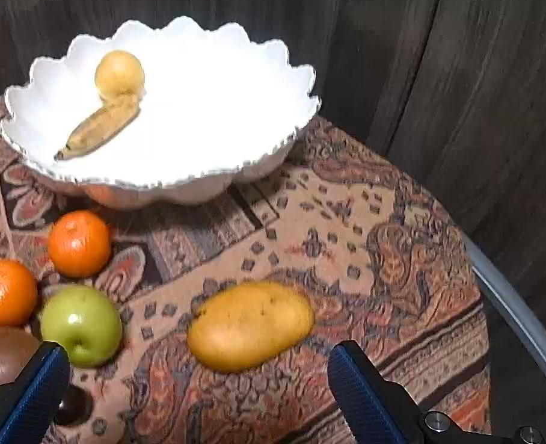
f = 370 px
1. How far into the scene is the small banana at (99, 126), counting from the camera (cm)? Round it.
30 cm
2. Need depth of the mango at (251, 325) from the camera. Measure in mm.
196 mm
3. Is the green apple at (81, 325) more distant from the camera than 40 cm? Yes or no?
No
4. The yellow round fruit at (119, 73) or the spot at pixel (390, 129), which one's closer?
The yellow round fruit at (119, 73)
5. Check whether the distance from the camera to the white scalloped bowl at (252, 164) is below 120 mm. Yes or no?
No
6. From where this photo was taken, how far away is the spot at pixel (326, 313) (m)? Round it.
0.25 m
